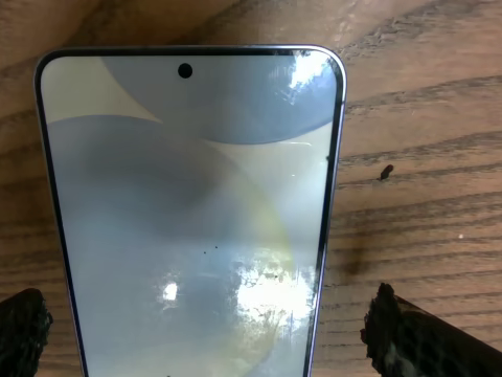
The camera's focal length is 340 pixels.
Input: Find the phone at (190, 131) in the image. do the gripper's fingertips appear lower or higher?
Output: lower
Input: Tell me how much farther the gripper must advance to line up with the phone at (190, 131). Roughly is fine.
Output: 1 cm
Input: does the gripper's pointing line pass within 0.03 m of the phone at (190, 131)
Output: no
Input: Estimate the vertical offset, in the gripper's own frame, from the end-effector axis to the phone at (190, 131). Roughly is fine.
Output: up: 5 cm
